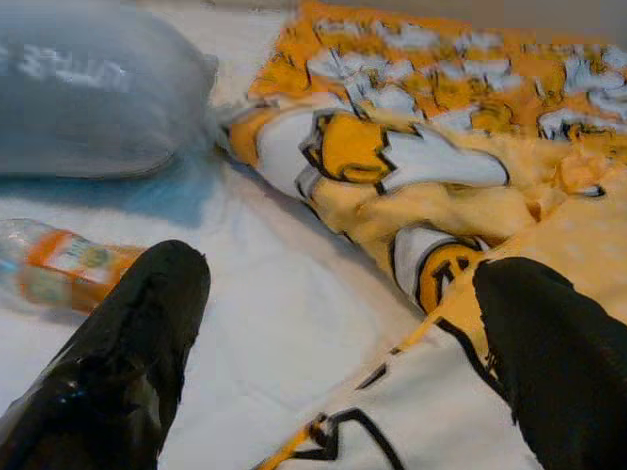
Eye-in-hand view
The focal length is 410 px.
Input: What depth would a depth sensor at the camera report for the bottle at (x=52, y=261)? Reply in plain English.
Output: The camera sees the bottle at (x=52, y=261) at a depth of 10.1 inches.
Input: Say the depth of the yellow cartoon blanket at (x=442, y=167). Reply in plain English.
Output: The yellow cartoon blanket at (x=442, y=167) has a depth from the camera of 12.9 inches.
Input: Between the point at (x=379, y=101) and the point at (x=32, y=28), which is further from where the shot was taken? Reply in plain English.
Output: Ranking the point at (x=32, y=28) and the point at (x=379, y=101) by depth, the farther comes out as the point at (x=379, y=101).
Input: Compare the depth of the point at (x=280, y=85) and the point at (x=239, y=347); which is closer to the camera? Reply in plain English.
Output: Comparing the point at (x=280, y=85) with the point at (x=239, y=347), the nearer to the camera is the point at (x=239, y=347).
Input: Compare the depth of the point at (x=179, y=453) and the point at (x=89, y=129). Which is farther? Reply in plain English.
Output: Between the point at (x=179, y=453) and the point at (x=89, y=129), the object deeper in the scene is the point at (x=89, y=129).
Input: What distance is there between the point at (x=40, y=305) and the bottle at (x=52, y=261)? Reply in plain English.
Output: The estimated distance from the bottle at (x=52, y=261) to the point at (x=40, y=305) is 2.1 inches.
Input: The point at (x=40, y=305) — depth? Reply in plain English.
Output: The point at (x=40, y=305) appears at a camera distance of 11.3 inches.
